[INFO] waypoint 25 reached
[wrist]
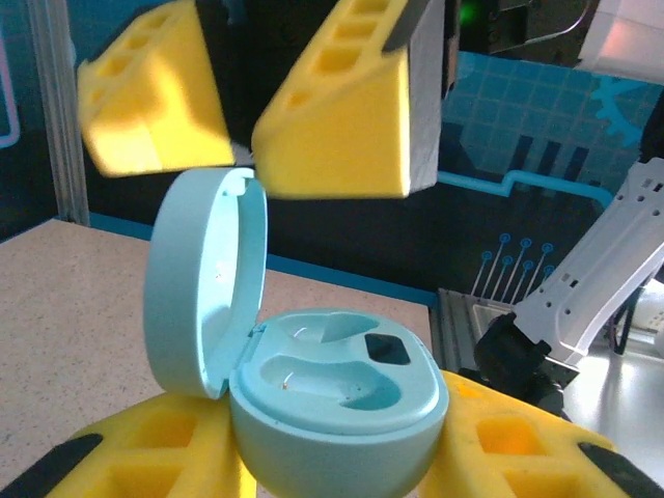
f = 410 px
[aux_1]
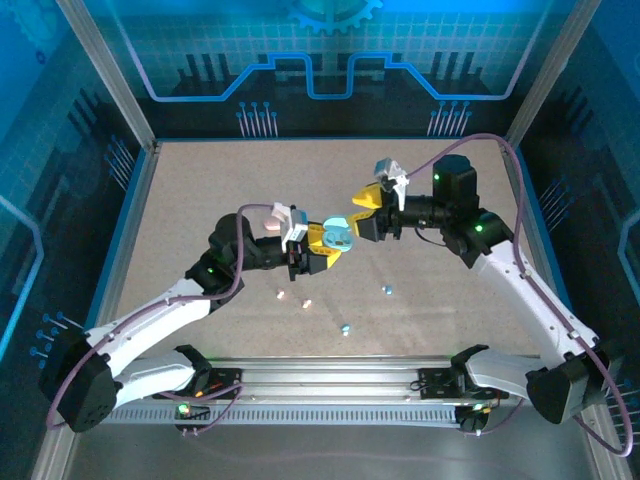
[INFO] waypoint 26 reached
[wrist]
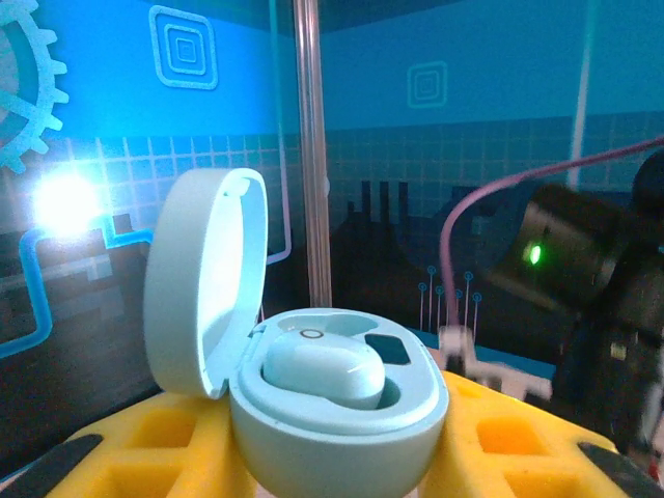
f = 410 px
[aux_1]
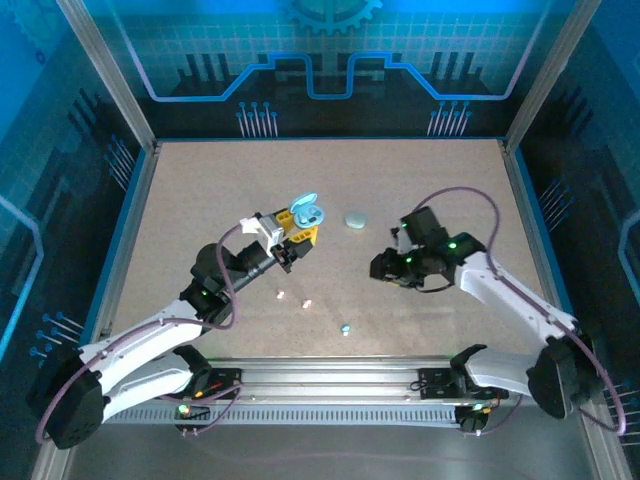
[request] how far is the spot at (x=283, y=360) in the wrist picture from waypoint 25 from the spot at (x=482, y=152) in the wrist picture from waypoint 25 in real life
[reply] Roughly 25.3in in a straight line.
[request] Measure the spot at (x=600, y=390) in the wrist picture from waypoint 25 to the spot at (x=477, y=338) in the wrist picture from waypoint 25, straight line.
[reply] Around 7.1in.
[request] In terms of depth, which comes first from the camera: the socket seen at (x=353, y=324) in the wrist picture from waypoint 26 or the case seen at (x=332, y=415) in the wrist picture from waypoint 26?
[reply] The case.
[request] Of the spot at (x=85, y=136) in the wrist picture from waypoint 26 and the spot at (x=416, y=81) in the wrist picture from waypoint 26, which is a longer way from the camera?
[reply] The spot at (x=416, y=81) in the wrist picture from waypoint 26, I'd say.
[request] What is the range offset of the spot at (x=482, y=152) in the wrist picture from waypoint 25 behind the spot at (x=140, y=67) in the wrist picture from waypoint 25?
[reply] Roughly 20.8in farther from the camera.
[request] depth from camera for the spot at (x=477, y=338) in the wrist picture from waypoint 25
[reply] Close to 24.7in.
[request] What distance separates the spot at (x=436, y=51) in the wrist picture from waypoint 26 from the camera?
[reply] 27.4in from the camera.
